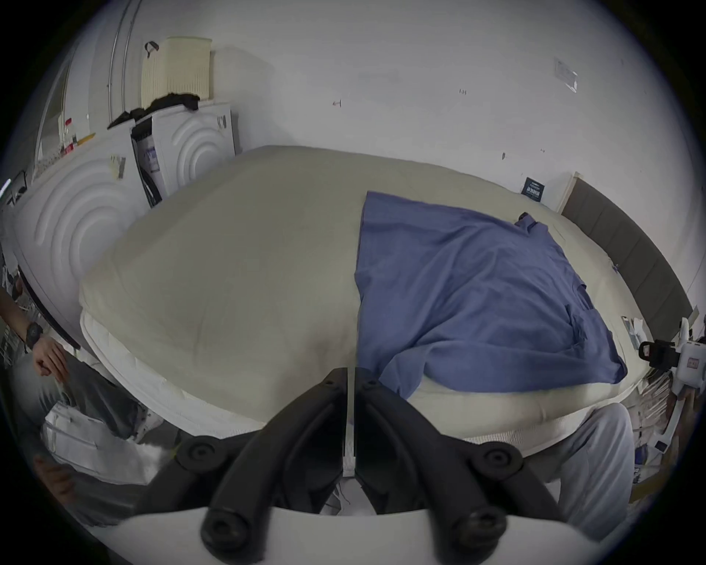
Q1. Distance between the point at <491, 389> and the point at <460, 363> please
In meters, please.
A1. 0.053

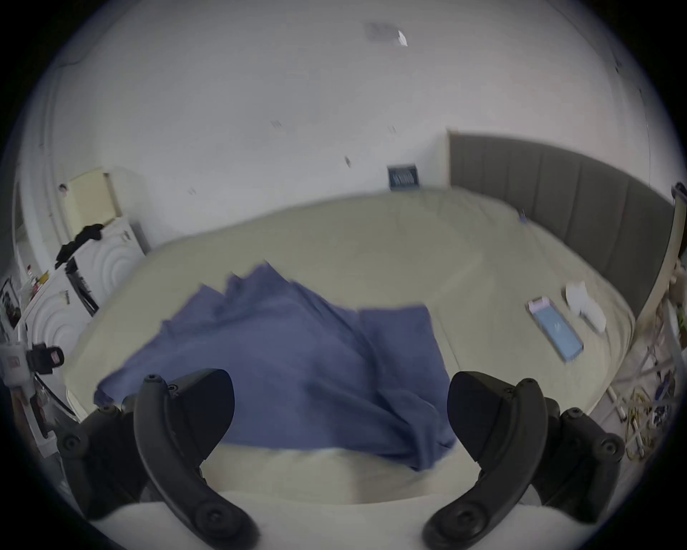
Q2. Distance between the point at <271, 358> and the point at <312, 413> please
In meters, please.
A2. 0.095

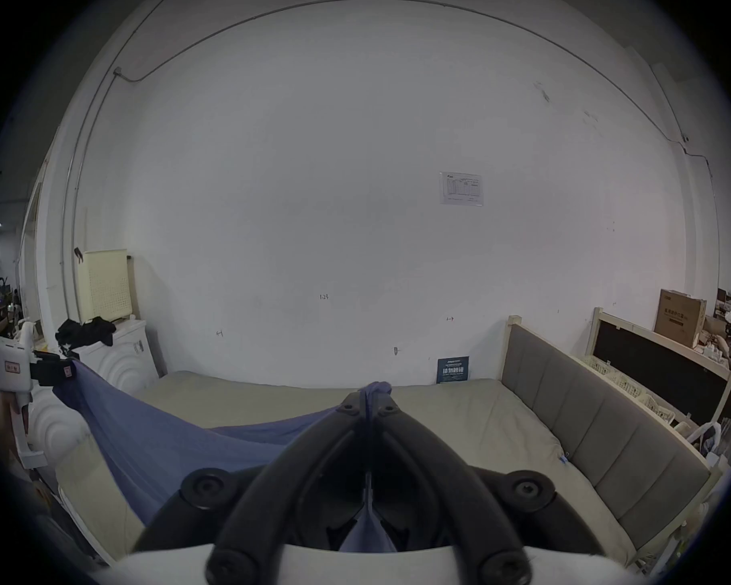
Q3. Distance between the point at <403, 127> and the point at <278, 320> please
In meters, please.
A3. 1.125

